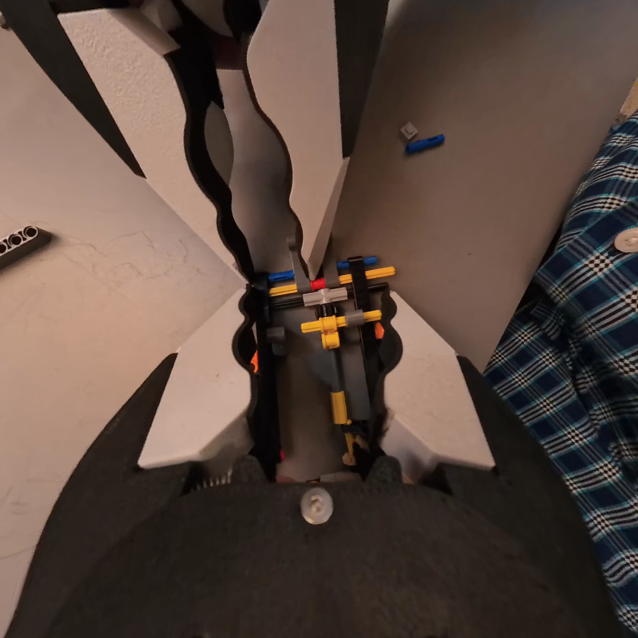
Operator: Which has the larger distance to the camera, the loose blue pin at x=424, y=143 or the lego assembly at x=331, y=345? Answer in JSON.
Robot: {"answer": "loose blue pin"}
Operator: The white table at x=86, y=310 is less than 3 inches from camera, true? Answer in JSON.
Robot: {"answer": false}
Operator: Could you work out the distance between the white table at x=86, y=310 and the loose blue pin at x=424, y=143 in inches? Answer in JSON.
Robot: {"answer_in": 8.5}
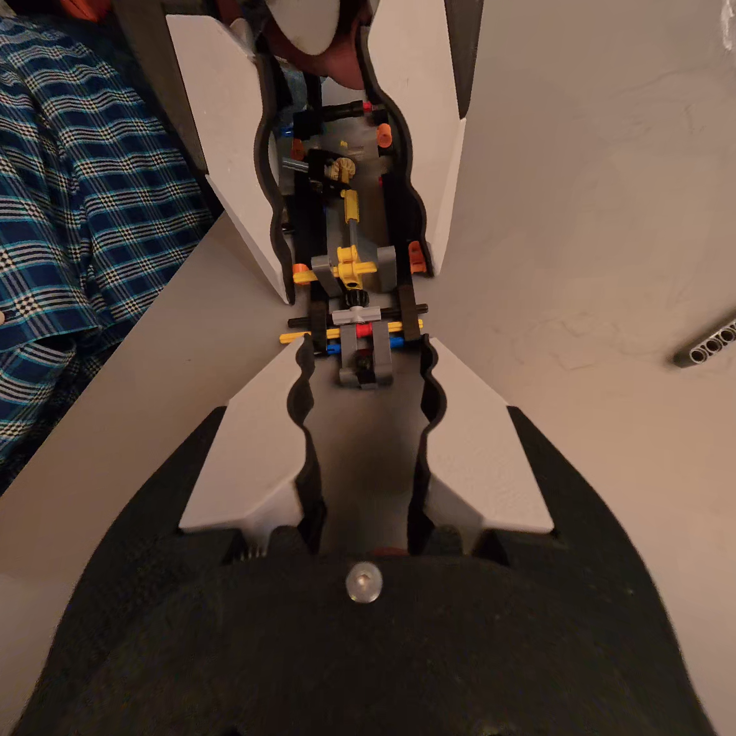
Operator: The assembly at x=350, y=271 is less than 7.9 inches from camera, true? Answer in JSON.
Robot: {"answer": true}
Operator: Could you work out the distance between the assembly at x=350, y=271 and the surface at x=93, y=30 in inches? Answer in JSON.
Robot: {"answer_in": 11.0}
